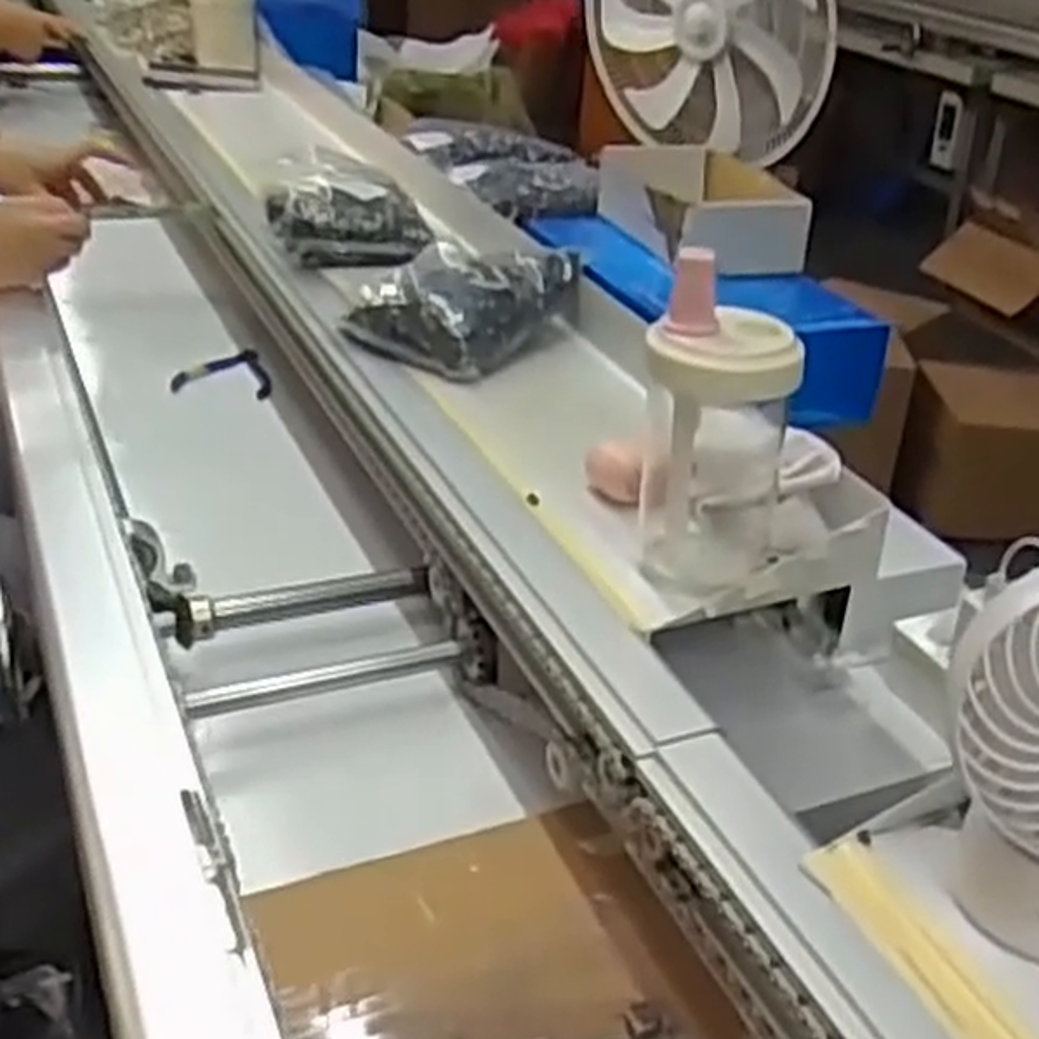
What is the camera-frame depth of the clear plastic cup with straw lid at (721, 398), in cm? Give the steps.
Opposite edges: (712, 250), (699, 592)
True size across the line of sight ≈ 19.2 cm
Apparent size = √((712 − 699)² + (592 − 250)²) = 342 px
Focal length ≈ 1270 px
Distance = focal length × true size ÷ apparent size = 1270 × 19.2 ÷ 342 = 71.3 cm
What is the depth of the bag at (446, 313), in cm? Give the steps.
Opposite edges: (340, 330), (579, 257)
True size across the line of sight ≈ 19.6 cm
Apparent size = √((579 − 340)² + (330 − 257)²) = 250 px
Distance = focal length × true size ÷ apparent size = 1270 × 19.6 ÷ 250 = 99.6 cm
